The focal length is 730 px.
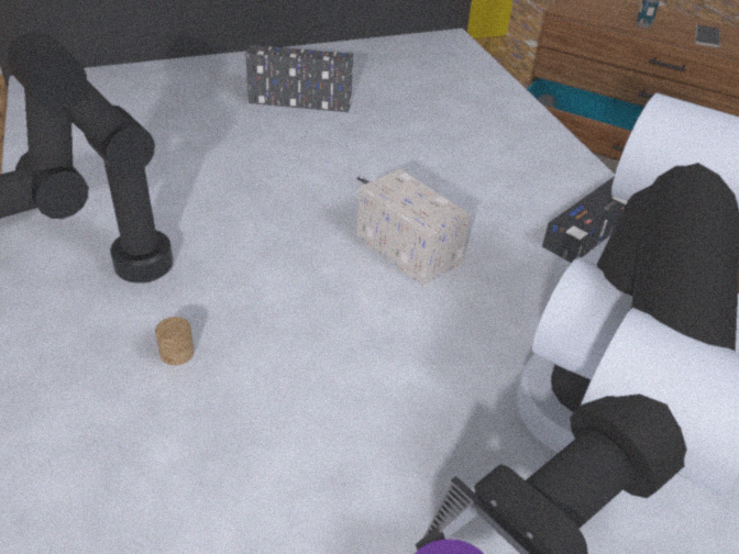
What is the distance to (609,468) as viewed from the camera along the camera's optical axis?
0.517 meters

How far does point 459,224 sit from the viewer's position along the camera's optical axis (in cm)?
87.2

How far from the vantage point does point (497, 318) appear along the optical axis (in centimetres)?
85.8

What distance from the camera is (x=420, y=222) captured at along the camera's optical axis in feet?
2.819

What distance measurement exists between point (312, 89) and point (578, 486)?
84.7 cm

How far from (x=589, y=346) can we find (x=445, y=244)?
0.884ft

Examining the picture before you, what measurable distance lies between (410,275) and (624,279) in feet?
0.998

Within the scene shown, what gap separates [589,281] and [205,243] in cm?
49.4

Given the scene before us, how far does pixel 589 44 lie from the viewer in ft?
7.782

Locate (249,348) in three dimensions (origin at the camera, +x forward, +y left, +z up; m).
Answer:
(0.799, 0.133, -0.080)

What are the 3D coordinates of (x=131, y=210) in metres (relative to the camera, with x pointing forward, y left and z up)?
(0.812, 0.270, 0.075)

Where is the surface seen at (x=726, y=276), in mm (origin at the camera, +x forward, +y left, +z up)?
(585, -277, 0)

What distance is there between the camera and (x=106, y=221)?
95.6 cm

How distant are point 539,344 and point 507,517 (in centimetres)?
20.7

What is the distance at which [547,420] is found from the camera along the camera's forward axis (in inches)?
27.86

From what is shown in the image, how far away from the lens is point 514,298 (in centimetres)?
88.5

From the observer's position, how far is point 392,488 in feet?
2.225

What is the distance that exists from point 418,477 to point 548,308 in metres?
0.199
